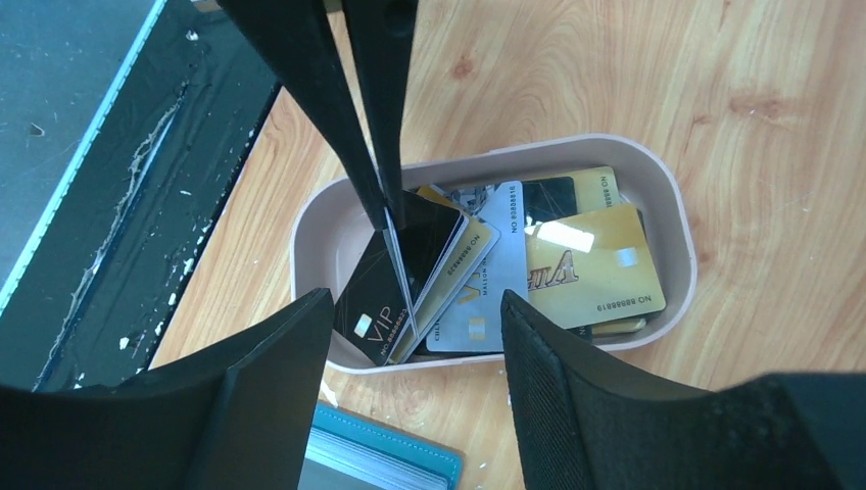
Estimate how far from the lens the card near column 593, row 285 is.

21.3 centimeters

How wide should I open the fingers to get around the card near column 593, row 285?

6.0 centimeters

